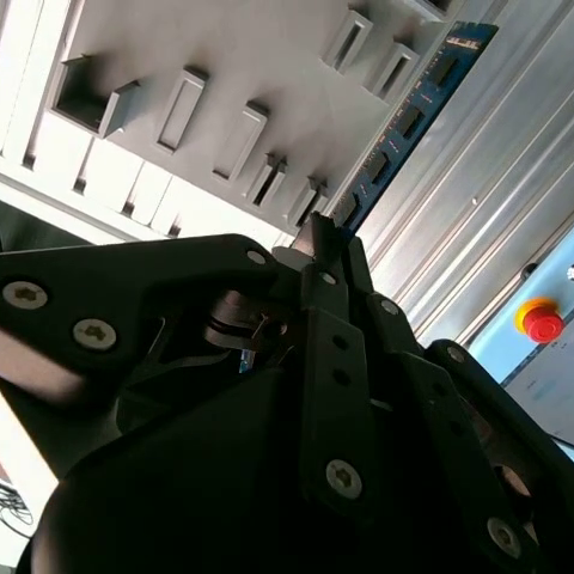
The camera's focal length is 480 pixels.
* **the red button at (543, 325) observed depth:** 38 cm
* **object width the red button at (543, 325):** 3 cm
